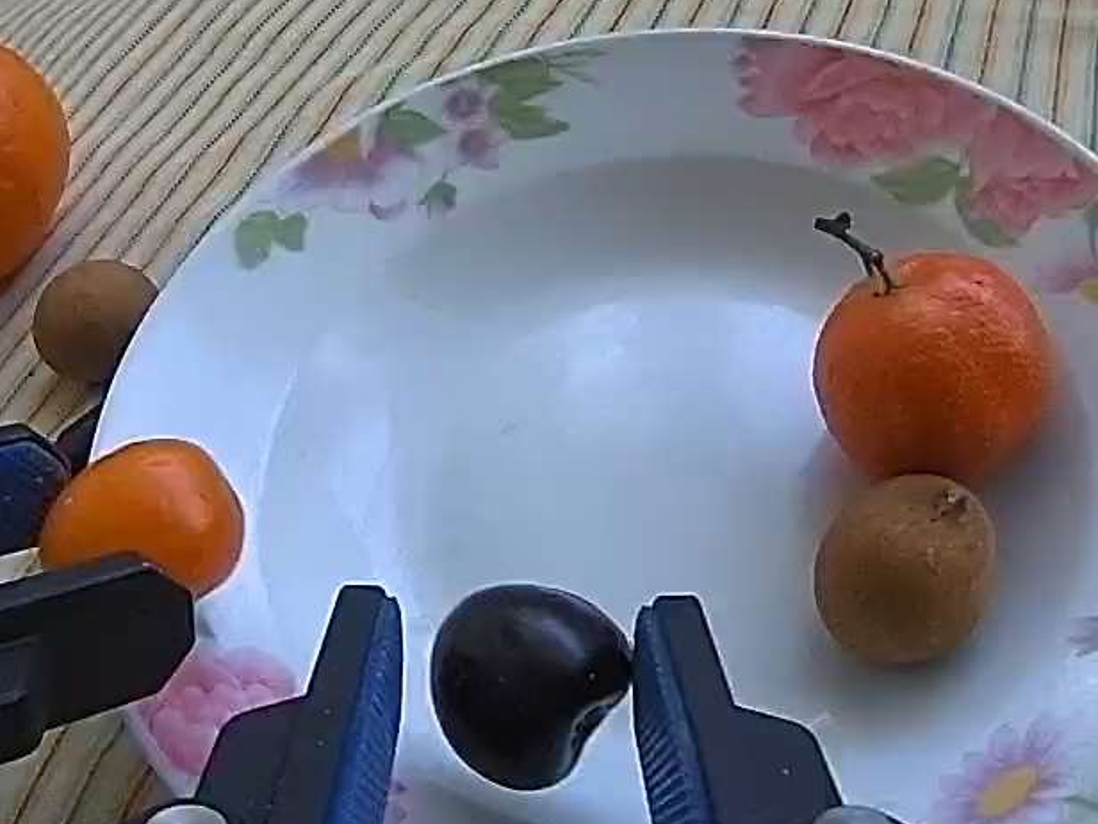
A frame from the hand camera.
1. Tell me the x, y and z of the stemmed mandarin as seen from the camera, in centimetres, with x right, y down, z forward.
5.9, 0.2, 14.6
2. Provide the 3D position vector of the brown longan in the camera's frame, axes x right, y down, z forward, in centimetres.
5.2, 2.9, 13.4
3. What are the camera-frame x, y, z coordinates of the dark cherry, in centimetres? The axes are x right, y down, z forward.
0.2, 3.6, 11.3
